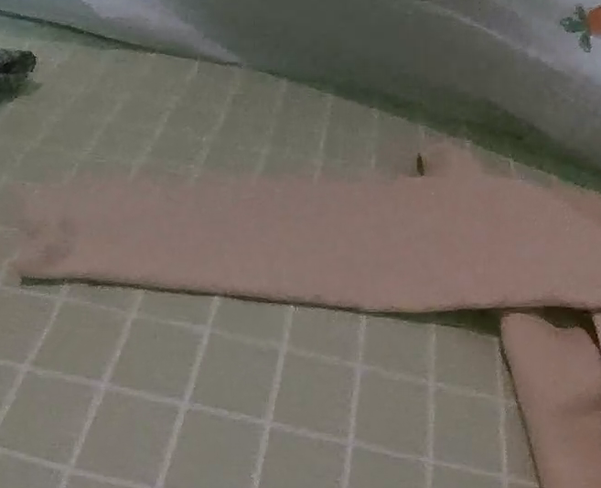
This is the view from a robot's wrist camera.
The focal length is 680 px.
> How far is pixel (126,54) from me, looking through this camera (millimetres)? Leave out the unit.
566
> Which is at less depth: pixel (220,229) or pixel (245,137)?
pixel (220,229)
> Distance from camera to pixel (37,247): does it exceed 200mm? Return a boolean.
True
